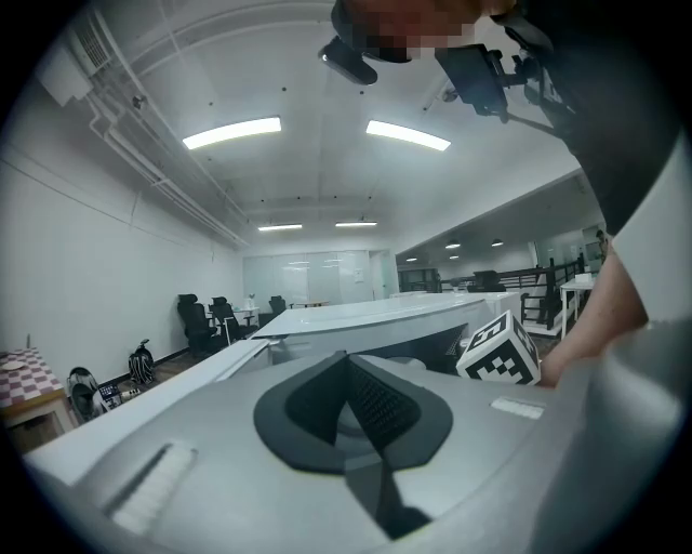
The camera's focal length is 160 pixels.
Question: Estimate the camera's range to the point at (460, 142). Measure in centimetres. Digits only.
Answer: 240

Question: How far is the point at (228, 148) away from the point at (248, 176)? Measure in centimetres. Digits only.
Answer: 96

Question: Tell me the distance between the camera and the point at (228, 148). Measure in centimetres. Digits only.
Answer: 227

